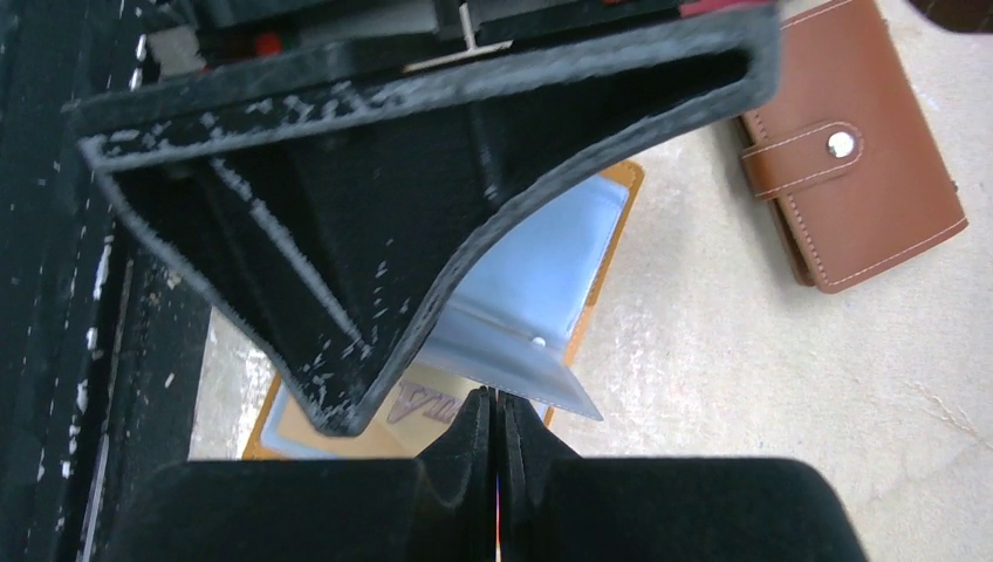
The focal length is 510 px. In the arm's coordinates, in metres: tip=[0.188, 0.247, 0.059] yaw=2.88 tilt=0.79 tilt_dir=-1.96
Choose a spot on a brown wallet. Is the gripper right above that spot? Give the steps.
Brown wallet: at (848, 153)
Spot straight below the gripper: (481, 386)
Offset right in the picture ≈ 0.137 m
Offset up in the picture ≈ 0.086 m
Picture right, in the arm's axes = (cos(yaw), sin(yaw)) = (cos(2.88), sin(2.88)) = (-0.966, 0.259)
Picture up, in the arm's axes = (-sin(yaw), cos(yaw)) = (-0.259, -0.966)
Move = offset right × picture right + offset up × picture up = 0.137 × (-0.966, 0.259) + 0.086 × (-0.259, -0.966) = (-0.155, -0.048) m
Target = tip + move = (0.188, 0.247) + (-0.155, -0.048) = (0.033, 0.199) m
Length of the move = √((-0.155)² + (-0.048)²) = 0.162 m
Lined up (within 0.02 m)? 0.162 ≥ 0.02, so no
